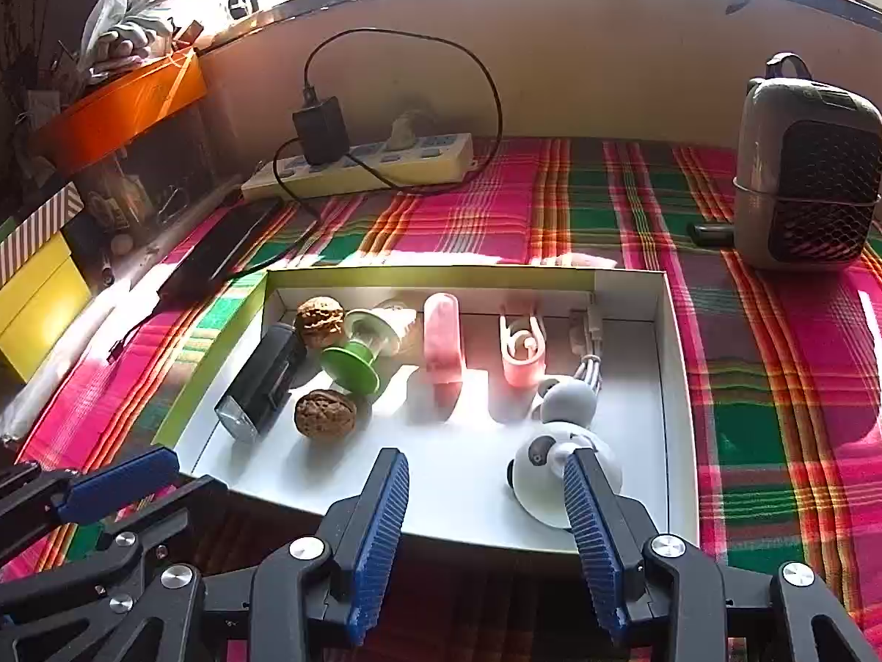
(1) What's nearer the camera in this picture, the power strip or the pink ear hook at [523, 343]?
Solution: The pink ear hook
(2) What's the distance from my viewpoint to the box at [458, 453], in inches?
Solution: 7.9 inches
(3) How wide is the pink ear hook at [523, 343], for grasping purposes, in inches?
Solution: 0.9 inches
